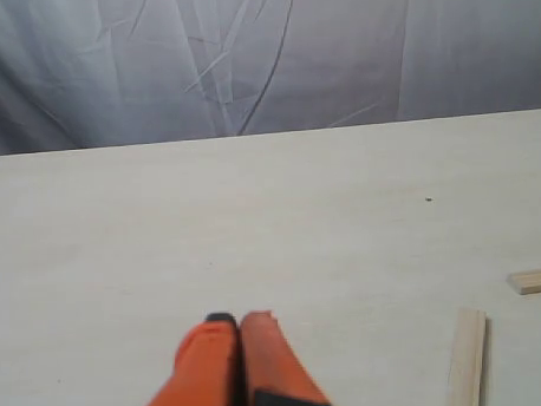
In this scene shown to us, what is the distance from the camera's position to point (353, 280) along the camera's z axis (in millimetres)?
455

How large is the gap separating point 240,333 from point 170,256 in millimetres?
384

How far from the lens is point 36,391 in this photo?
1.171 feet

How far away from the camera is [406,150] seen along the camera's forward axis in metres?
0.66

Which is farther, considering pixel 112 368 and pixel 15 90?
pixel 15 90

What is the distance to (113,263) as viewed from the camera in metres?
0.47

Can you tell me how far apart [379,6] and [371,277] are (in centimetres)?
45.7

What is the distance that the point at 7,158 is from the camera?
2.098 ft

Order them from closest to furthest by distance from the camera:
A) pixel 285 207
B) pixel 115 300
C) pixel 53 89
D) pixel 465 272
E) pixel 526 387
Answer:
pixel 526 387, pixel 115 300, pixel 465 272, pixel 285 207, pixel 53 89

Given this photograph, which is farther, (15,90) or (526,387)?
(15,90)

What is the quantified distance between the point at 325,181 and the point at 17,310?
0.32 m

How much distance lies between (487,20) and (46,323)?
0.69 m

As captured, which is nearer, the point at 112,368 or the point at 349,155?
the point at 112,368

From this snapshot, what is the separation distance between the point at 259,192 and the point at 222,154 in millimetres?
99

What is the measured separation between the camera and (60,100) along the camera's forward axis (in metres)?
0.80

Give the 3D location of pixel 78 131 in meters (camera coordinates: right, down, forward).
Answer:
(-0.279, -0.104, 0.830)

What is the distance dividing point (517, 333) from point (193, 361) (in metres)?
0.37

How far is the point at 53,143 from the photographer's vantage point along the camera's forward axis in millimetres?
856

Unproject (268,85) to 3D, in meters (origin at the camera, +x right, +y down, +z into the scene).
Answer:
(-0.003, -0.165, 0.813)

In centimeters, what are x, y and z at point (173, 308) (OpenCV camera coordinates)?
(-7.2, 7.8, 42.4)

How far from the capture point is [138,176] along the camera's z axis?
1.985 ft

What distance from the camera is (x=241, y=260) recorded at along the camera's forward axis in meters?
0.48

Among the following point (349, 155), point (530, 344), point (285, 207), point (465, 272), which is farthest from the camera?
point (349, 155)
